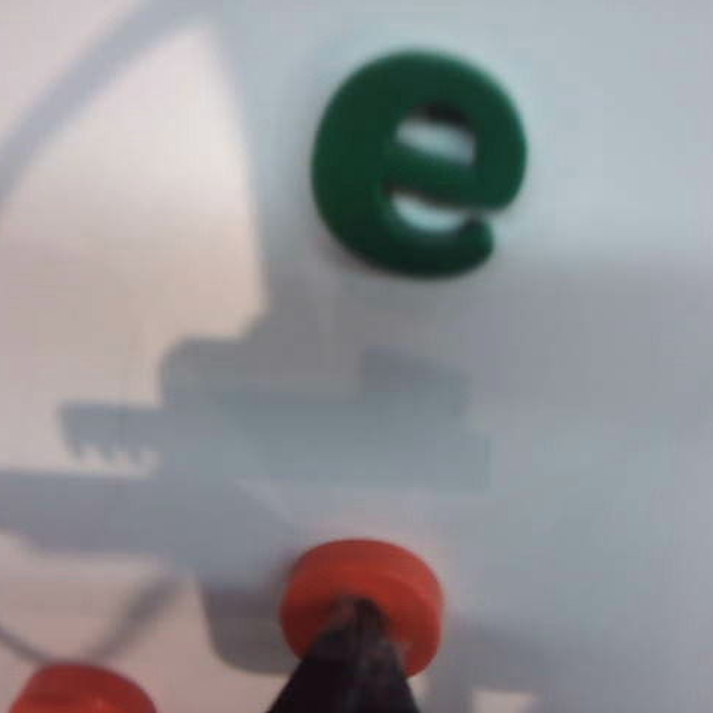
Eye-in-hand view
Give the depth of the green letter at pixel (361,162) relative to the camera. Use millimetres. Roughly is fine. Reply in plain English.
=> Roughly 78 millimeters.
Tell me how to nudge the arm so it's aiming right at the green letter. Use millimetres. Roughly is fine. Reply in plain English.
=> 2 millimeters right and 60 millimeters up in the gripper frame.
